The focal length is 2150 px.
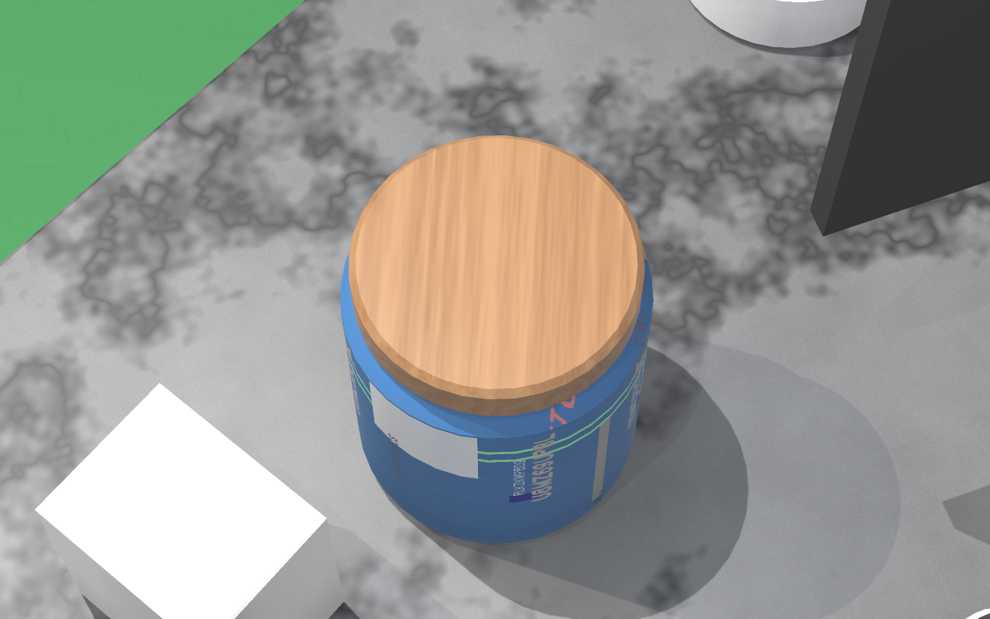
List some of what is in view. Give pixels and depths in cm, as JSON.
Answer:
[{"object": "jar", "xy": [496, 336], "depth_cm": 55.8}]

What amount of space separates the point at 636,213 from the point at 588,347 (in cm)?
14.7

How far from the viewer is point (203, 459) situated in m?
0.581

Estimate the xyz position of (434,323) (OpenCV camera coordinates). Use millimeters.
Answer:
(-16, 4, 559)

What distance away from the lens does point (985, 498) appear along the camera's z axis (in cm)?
65.3

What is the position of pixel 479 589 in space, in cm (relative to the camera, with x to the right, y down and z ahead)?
(-0.4, 8.3, 64.1)

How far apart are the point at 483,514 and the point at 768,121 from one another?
7.03 inches

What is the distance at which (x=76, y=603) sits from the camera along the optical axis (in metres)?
0.639

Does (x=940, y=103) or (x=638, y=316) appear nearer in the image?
(x=940, y=103)

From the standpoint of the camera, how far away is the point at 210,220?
69.5 centimetres

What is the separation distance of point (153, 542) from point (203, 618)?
1.01 inches

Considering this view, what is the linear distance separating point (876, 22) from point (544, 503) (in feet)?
0.684

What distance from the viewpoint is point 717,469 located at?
0.657 metres

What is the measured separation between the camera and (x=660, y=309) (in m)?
0.681

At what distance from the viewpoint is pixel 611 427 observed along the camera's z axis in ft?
1.959

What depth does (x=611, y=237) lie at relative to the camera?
57.0 cm

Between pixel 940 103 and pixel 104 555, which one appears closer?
pixel 940 103

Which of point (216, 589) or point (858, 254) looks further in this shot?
point (858, 254)
